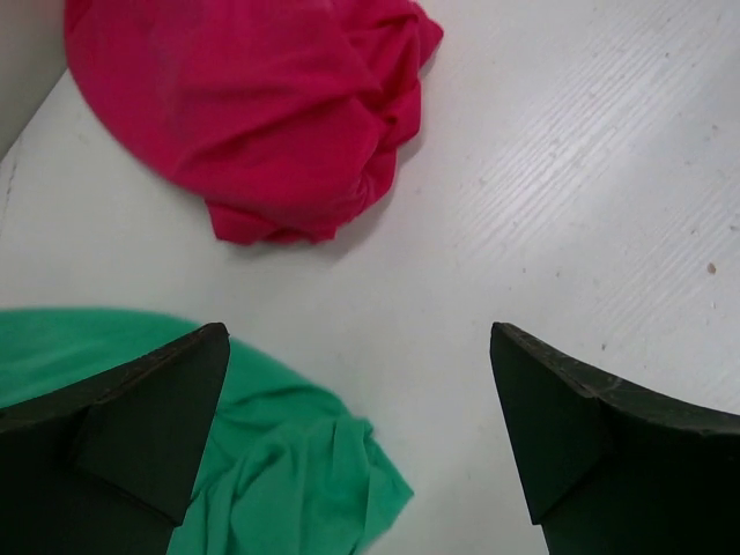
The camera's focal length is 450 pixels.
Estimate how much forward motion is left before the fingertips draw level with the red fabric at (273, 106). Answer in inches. 6.4
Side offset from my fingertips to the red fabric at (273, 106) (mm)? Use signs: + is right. -51
